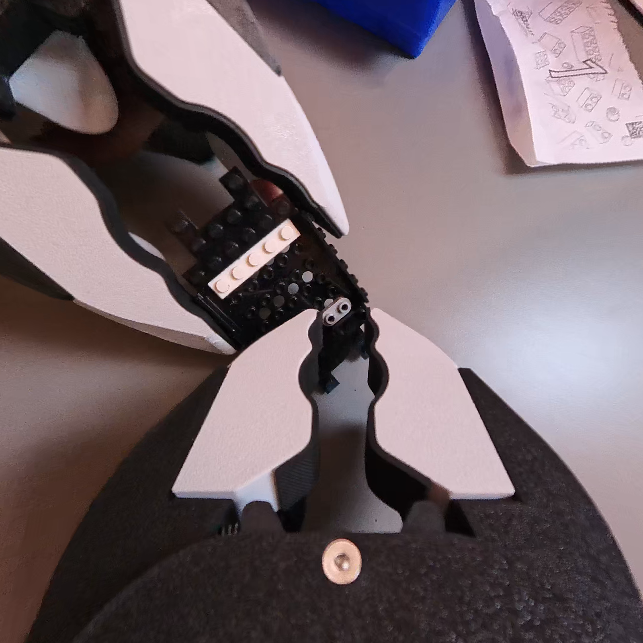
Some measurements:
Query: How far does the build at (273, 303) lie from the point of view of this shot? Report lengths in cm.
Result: 13.6 centimetres
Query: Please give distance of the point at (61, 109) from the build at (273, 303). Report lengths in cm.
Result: 8.8 centimetres
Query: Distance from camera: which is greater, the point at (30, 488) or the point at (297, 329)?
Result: The point at (30, 488)
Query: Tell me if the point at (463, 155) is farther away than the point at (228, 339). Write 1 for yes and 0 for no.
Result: 1
